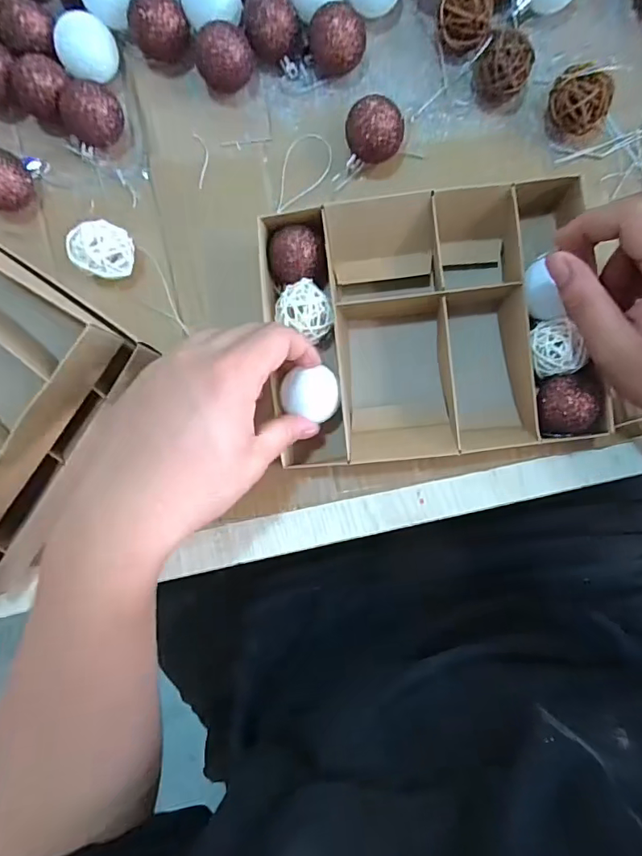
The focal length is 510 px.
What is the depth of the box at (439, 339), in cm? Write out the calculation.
Opposite edges: (260, 218), (570, 218)
Actual span ≈ 20.8 cm
Apparent span = 570 − 260 = 310 px
Distance = focal length × actual span / apparent span = 510 × 20.8 / 310 = 34.2 cm
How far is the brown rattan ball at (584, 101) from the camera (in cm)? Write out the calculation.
Opposite edges: (579, 64), (579, 139)
Actual span ≈ 5.0 cm
Apparent span = 139 − 64 = 75 px
Distance = focal length × actual span / apparent span = 510 × 5.0 / 75 = 34.0 cm
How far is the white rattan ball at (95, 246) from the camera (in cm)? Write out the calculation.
Opposite edges: (65, 250), (135, 250)
Actual span ≈ 4.8 cm
Apparent span = 135 − 65 = 70 px
Distance = focal length × actual span / apparent span = 510 × 4.8 / 70 = 35.0 cm
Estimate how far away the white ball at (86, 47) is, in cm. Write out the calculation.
Opposite edges: (86, 11), (86, 80)
Actual span ≈ 4.8 cm
Apparent span = 80 − 11 = 69 px
Distance = focal length × actual span / apparent span = 510 × 4.8 / 69 = 35.5 cm
